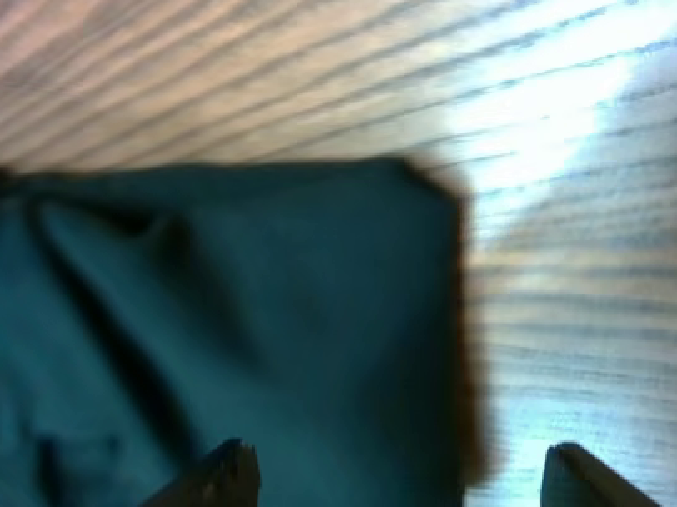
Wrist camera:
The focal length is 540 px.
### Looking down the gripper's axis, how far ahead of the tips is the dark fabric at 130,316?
That'd be 73 mm.

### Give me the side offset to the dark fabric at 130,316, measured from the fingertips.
83 mm to the left to line up with the dark fabric at 130,316.

